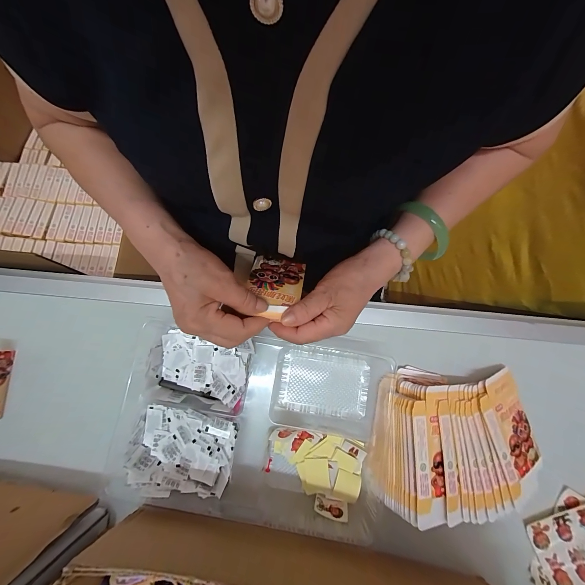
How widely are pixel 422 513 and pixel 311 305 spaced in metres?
0.255

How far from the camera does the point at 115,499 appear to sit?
1.129ft

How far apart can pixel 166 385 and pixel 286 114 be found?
0.345 meters

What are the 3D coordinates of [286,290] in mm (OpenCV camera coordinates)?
(-8, -2, 309)

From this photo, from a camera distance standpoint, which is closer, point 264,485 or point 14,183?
point 264,485

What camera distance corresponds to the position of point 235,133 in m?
0.187

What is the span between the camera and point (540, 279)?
1.774 ft

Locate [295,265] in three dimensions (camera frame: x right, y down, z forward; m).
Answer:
(0.003, -0.034, 0.343)

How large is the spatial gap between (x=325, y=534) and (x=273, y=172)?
1.216 ft

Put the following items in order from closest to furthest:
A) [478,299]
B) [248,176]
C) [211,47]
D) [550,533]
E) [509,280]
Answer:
[211,47]
[248,176]
[550,533]
[509,280]
[478,299]

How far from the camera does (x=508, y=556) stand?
32.9 cm

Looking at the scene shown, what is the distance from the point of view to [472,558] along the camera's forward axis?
0.329 meters

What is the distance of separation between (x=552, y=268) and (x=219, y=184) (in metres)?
0.647

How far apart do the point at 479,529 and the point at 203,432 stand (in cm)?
37.2

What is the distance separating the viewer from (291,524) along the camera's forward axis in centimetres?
29.2

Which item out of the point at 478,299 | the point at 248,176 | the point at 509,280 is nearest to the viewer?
the point at 248,176

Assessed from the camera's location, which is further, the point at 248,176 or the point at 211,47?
the point at 248,176

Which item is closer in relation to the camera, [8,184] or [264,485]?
[264,485]

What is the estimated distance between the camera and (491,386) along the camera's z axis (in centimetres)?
33.9

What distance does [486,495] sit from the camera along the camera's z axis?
12.14 inches

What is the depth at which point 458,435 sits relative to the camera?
0.318m

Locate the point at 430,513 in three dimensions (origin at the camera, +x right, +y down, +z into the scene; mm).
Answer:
(151, 243, 292)

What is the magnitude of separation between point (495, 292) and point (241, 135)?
681 millimetres
